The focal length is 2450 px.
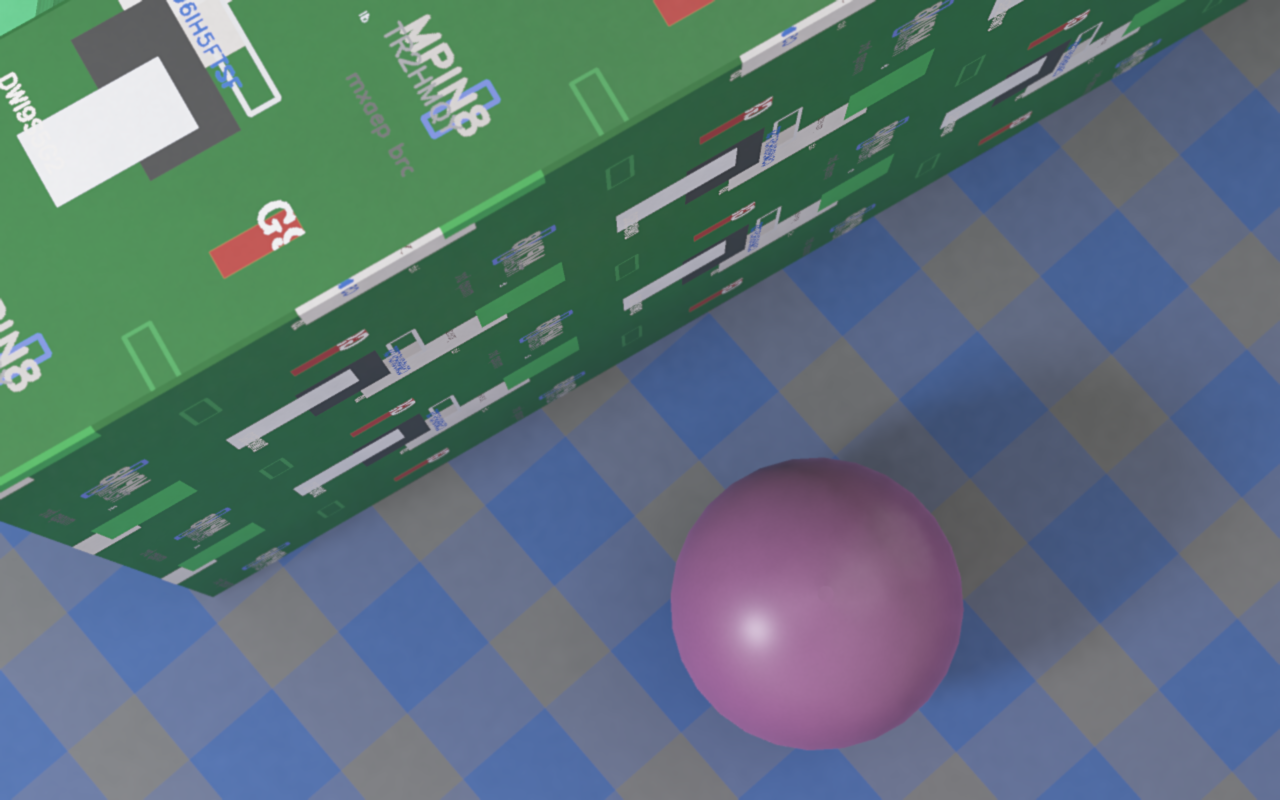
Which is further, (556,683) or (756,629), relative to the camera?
(556,683)

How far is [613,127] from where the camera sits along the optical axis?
33.0 cm

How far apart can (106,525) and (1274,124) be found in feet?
0.880

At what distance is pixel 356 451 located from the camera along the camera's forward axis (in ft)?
1.451

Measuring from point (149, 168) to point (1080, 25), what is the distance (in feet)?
0.616

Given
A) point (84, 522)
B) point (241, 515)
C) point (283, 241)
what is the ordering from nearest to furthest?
point (283, 241) → point (84, 522) → point (241, 515)

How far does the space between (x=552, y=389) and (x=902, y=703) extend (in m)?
0.096

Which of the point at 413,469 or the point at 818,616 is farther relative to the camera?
the point at 413,469

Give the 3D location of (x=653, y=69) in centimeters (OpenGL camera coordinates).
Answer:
(0.2, 4.5, -33.2)

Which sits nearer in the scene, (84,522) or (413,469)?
(84,522)

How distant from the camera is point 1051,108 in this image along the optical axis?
512mm

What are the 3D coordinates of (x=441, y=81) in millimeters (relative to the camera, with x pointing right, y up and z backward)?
(-27, 43, -332)

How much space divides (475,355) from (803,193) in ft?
0.233

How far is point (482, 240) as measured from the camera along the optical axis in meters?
0.345

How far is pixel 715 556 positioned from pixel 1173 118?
0.146 meters

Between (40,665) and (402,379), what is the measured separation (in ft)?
0.470

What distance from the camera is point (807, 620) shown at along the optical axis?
0.449 metres

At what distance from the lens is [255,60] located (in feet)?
1.090

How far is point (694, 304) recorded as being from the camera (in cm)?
49.5

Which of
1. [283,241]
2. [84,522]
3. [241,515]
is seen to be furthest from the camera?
[241,515]

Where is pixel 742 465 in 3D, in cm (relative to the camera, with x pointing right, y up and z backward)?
(2.1, -1.4, -51.0)

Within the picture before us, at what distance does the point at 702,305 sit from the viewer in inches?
19.76

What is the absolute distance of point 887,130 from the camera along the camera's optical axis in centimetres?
43.5
